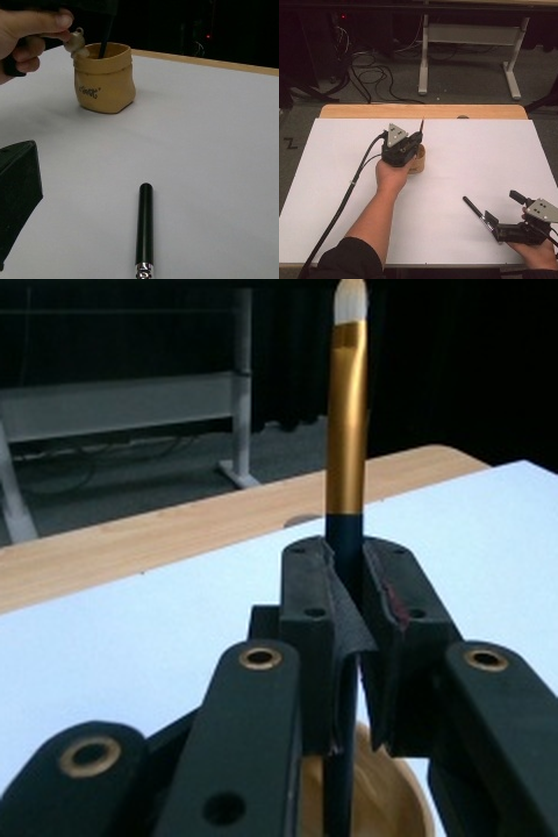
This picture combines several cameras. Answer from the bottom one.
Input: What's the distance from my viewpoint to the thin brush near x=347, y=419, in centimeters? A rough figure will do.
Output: About 11 cm from the camera.
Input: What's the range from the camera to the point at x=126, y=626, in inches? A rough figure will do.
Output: Depth: 11 in.
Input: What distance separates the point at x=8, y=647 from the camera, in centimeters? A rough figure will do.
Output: It's about 26 cm away.
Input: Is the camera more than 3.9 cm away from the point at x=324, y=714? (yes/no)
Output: yes
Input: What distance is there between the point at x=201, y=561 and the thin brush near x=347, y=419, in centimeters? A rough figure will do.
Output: Approximately 23 cm.
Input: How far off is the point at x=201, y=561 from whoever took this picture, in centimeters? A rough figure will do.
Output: Looks like 33 cm.
